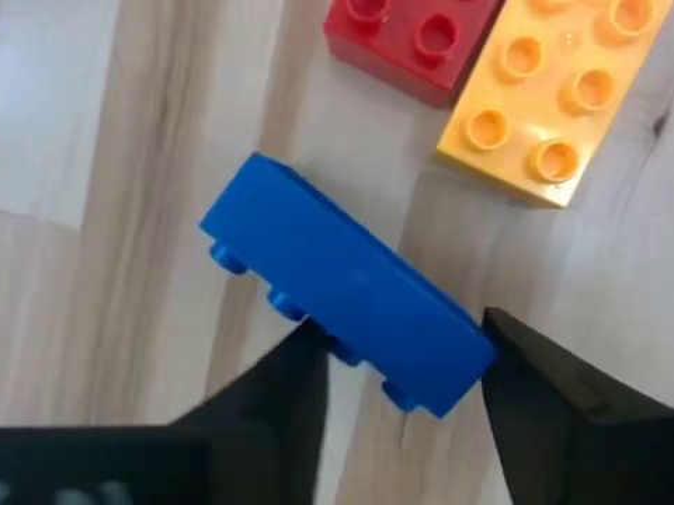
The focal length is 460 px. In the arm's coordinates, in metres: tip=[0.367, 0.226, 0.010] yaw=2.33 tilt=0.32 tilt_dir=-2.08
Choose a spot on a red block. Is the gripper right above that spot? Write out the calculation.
Red block: at (410, 35)
Spot straight below the gripper: (397, 332)
Offset right in the image ≈ 0.002 m
Offset up in the image ≈ 0.066 m
Image right, in the arm's axes = (cos(yaw), sin(yaw)) = (cos(2.33), sin(2.33)) = (-0.688, 0.725)
Image up, in the arm's axes = (-sin(yaw), cos(yaw)) = (-0.725, -0.688)
Move = offset right · image right + offset up · image up = 0.002 · (-0.688, 0.725) + 0.066 · (-0.725, -0.688) = (-0.049, -0.044) m
Target = tip + move = (0.367, 0.226) + (-0.049, -0.044) = (0.318, 0.182) m
Distance to move = √((-0.049)² + (-0.044)²) = 0.066 m
Lined up (within 0.02 m)? 0.066 ≥ 0.02, so no
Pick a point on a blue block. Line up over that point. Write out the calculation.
Blue block: at (333, 302)
Spot straight below the gripper: (397, 332)
Offset right in the image ≈ -0.012 m
Offset up in the image ≈ 0.010 m
Image right, in the arm's axes = (cos(yaw), sin(yaw)) = (cos(2.33), sin(2.33)) = (-0.688, 0.725)
Image up, in the arm's axes = (-sin(yaw), cos(yaw)) = (-0.725, -0.688)
Move = offset right · image right + offset up · image up = -0.012 · (-0.688, 0.725) + 0.010 · (-0.725, -0.688) = (0.001, -0.016) m
Target = tip + move = (0.367, 0.226) + (0.001, -0.016) = (0.368, 0.210) m
Distance to move = √(0.001² + (-0.016)²) = 0.016 m
Lined up to begin with (within 0.02 m)? 0.016 < 0.02, so yes
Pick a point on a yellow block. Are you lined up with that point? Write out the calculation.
Yellow block: at (558, 91)
Spot straight below the gripper: (397, 332)
Offset right in the image ≈ 0.032 m
Offset up in the image ≈ 0.052 m
Image right, in the arm's axes = (cos(yaw), sin(yaw)) = (cos(2.33), sin(2.33)) = (-0.688, 0.725)
Image up, in the arm's axes = (-sin(yaw), cos(yaw)) = (-0.725, -0.688)
Move = offset right · image right + offset up · image up = 0.032 · (-0.688, 0.725) + 0.052 · (-0.725, -0.688) = (-0.060, -0.013) m
Target = tip + move = (0.367, 0.226) + (-0.060, -0.013) = (0.307, 0.213) m
Distance to move = √((-0.060)² + (-0.013)²) = 0.061 m
Lined up (within 0.02 m)? 0.061 ≥ 0.02, so no
